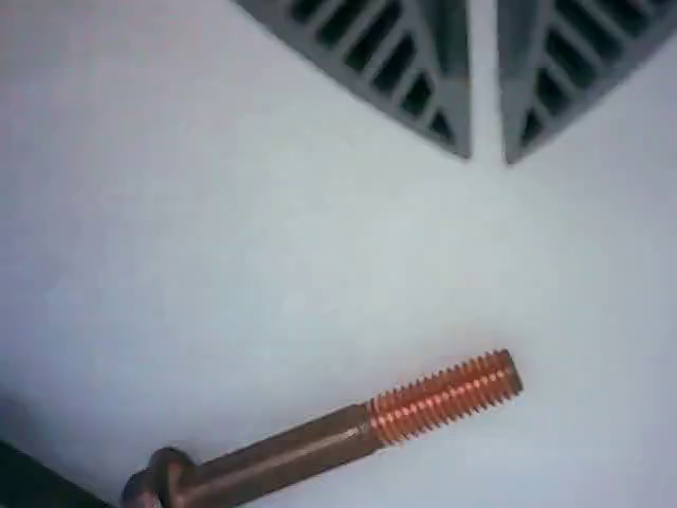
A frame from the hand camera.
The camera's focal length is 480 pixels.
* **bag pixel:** No bag in view
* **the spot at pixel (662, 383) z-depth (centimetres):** 5.5
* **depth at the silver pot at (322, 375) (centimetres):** Not in the image
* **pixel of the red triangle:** Not found
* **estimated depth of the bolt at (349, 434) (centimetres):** 5.2
